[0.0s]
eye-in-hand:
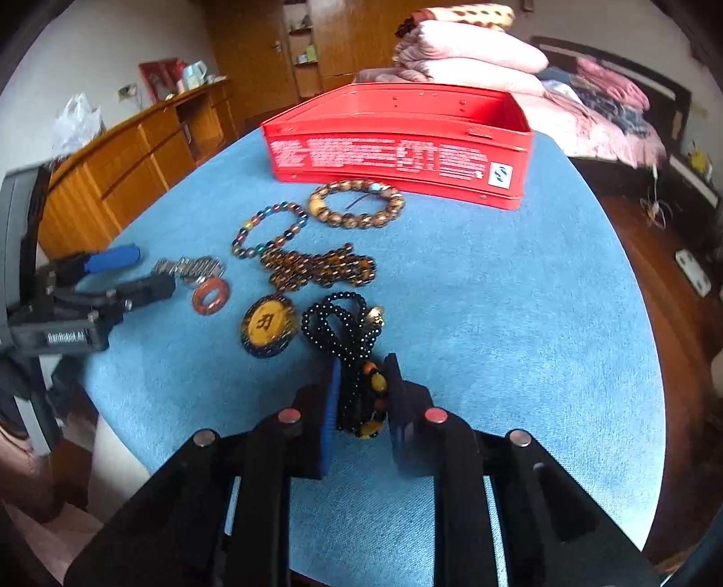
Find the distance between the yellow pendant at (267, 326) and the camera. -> Estimated at 5.8 inches.
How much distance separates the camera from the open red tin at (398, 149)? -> Its depth is about 7.9 inches.
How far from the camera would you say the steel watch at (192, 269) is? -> Depth: 7.4 inches.
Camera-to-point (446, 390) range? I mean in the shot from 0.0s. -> The camera is 4.6 inches from point (446, 390).
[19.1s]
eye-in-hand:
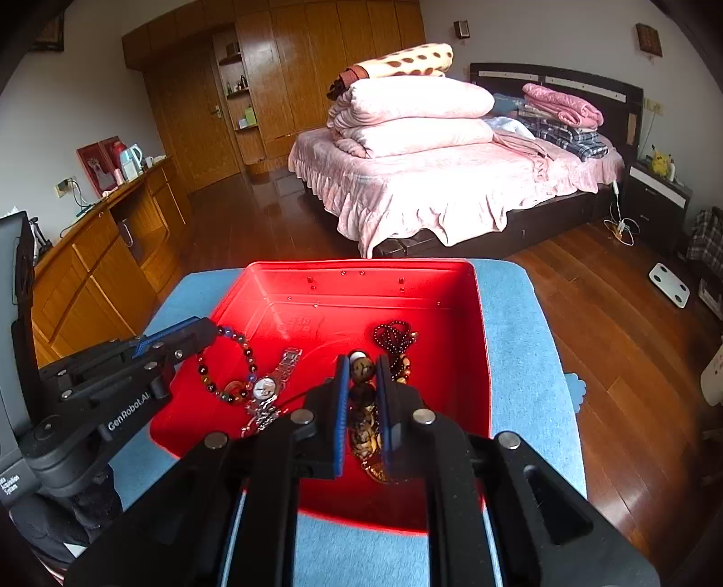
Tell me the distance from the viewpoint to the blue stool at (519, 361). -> I'd say 9.3 inches.
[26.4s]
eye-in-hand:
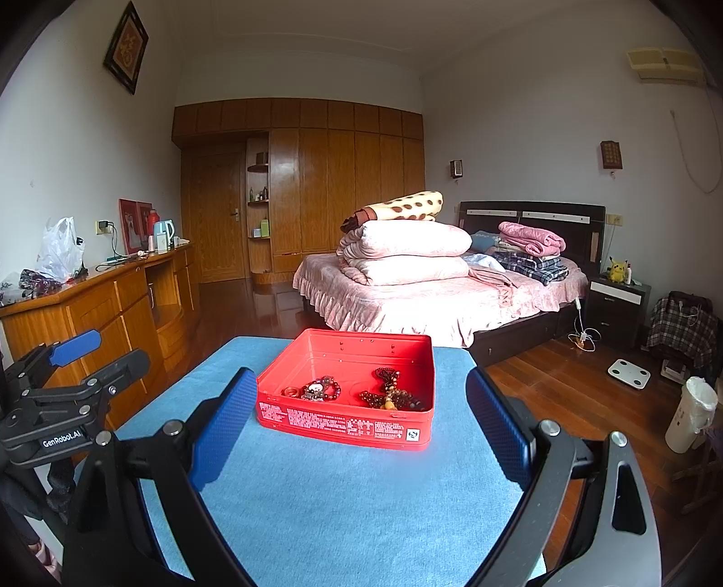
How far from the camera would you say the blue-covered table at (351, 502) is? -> It's roughly 9.5 inches from the lens.
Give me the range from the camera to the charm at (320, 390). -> Roughly 17.2 inches from the viewpoint.
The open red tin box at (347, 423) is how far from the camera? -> About 12.8 inches.
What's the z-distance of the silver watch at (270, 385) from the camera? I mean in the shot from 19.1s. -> 9.6 inches or so.
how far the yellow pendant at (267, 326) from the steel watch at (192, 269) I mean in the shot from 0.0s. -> Straight line: 3.9 inches.
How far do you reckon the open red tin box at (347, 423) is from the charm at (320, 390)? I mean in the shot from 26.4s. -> 4.8 inches
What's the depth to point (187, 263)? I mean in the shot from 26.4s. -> I'd say 85.4 inches.
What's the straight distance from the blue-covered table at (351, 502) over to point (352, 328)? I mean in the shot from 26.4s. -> ~41.6 inches
